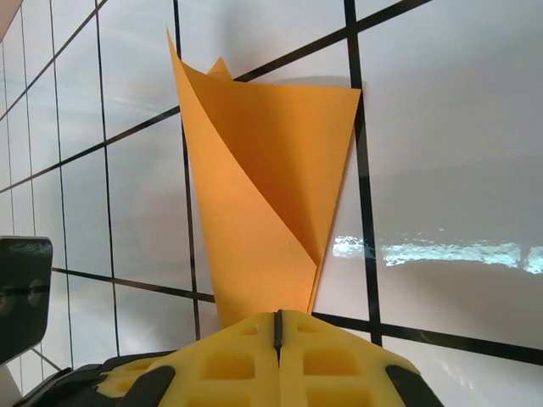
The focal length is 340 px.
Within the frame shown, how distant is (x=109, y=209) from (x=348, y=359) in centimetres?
22.2

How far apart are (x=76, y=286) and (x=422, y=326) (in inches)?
11.54

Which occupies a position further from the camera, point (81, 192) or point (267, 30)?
point (81, 192)

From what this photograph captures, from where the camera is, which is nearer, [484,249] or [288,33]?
[484,249]

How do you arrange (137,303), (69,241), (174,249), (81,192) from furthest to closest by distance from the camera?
(69,241) → (81,192) → (137,303) → (174,249)

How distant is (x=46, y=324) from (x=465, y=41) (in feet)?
0.61

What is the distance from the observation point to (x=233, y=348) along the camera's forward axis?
71 millimetres

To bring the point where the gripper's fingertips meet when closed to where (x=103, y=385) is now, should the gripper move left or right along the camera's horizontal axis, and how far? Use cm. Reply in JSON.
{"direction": "left", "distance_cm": 6.3}

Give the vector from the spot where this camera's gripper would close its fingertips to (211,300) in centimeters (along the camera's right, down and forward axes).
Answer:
(-3.2, 1.2, 7.4)

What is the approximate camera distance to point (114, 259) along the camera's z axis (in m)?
0.24

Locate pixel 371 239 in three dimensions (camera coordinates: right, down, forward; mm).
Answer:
(33, 11, 110)

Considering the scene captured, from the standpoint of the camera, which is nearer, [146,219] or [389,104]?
[389,104]

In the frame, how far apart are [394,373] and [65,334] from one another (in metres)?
0.35

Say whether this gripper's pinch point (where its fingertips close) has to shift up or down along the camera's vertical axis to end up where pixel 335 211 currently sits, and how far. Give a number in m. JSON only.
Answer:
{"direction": "up", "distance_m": 0.033}

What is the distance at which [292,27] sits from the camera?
12.9 cm

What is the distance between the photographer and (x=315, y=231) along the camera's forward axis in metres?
0.12

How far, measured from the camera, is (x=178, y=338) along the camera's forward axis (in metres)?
0.19

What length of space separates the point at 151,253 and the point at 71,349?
7.23 inches

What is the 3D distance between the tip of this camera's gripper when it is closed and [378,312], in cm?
3.7

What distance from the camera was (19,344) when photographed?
0.13 meters

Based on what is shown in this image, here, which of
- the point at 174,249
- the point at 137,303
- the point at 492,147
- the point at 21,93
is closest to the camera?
the point at 492,147

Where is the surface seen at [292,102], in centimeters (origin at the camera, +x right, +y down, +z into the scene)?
(0.8, -3.9, 12.5)

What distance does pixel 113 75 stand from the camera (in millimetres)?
231

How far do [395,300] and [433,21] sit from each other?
8.4cm

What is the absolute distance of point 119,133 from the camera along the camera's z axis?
0.23 meters

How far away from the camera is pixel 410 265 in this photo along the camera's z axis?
102 mm

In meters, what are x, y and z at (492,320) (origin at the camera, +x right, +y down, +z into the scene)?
(0.059, 0.030, 0.088)
